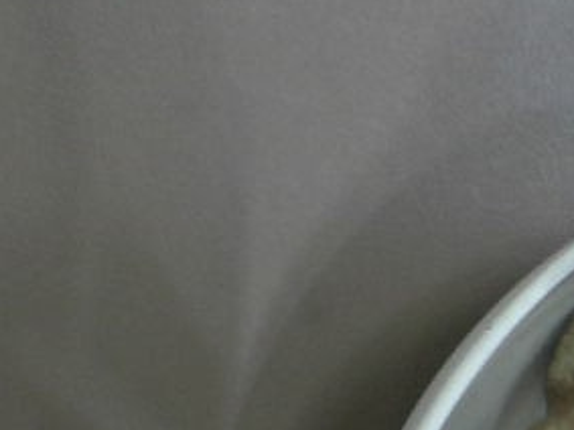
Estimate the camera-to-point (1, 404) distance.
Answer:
6.3 inches
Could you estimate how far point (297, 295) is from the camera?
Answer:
7.0 inches
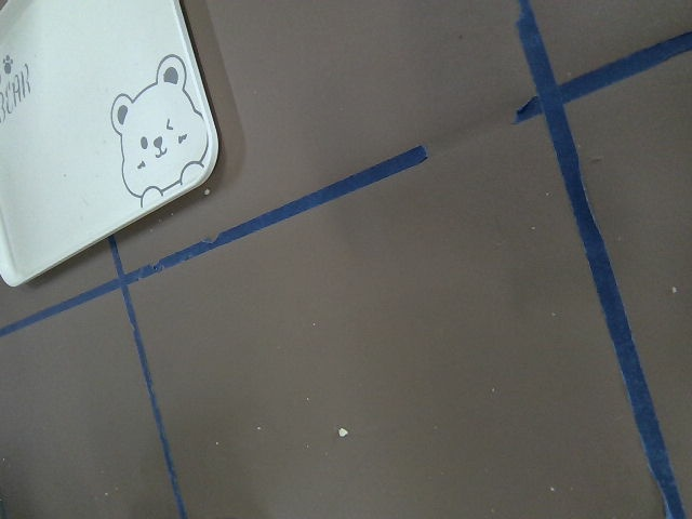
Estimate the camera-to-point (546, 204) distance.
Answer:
10.4 inches
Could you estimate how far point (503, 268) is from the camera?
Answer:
11.0 inches
